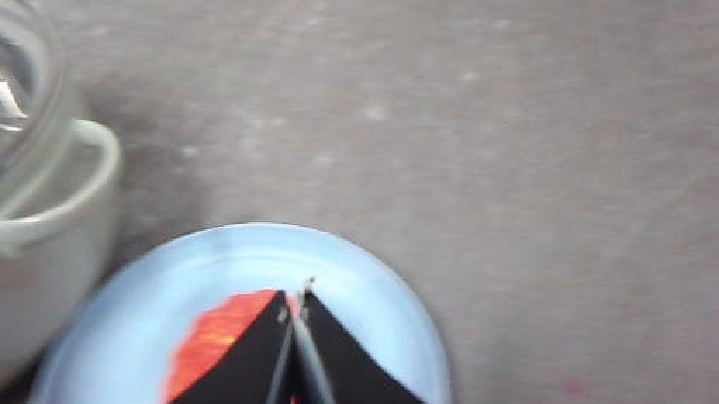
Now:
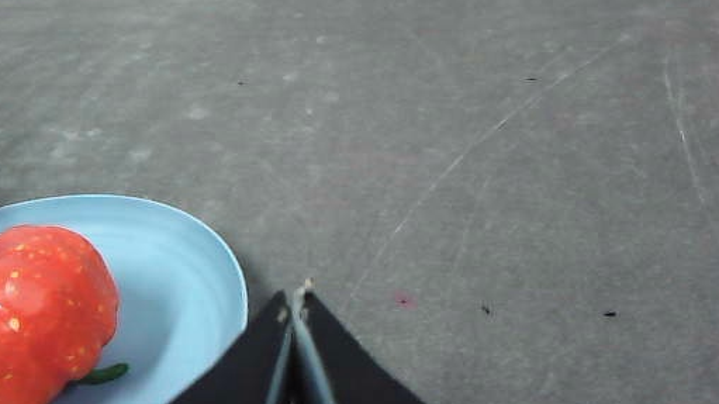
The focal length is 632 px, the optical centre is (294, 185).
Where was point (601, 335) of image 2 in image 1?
out of view
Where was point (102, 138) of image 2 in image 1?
[286, 132]
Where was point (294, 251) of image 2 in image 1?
[475, 308]
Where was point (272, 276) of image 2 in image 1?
[454, 334]
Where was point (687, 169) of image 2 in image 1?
out of view
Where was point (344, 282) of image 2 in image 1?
[521, 355]
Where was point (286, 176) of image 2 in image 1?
[466, 214]
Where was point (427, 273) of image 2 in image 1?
[601, 362]
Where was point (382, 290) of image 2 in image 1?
[557, 373]
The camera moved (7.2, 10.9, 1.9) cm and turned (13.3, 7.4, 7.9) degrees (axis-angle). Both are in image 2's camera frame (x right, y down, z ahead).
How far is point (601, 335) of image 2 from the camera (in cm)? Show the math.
In image 1: out of view, so can't triangulate
Estimated depth: about 27.1 cm
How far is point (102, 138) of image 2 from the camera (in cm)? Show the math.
In image 1: (286, 132)
Lens distortion: small
Without the rotation = (286, 132) rotated by (-13.3, -7.4, -7.9) degrees = (206, 287)
Parallax in y = 287 - 138 = 149 px
Pixels from centre = 287 - 185 = 102 px
Depth = (focal length * move down - pixels from centre * move ahead) / parallax = (632 * 10.9 - 102 * 1.9) / 149 = (6888.8 - 193.8) / 149 = 6695 / 149 = 44.9 cm
